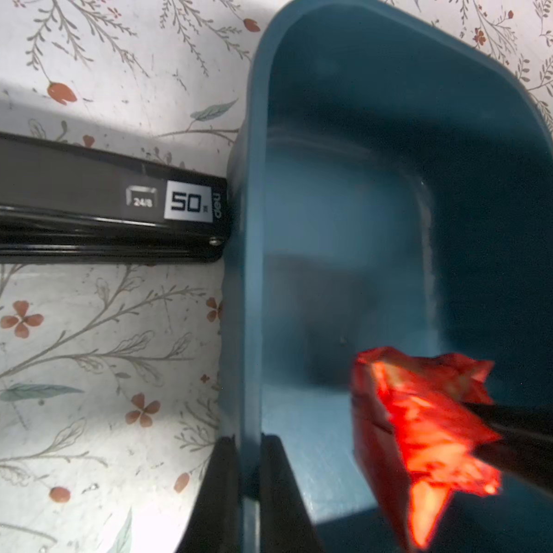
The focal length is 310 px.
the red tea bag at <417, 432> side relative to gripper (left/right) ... Right.
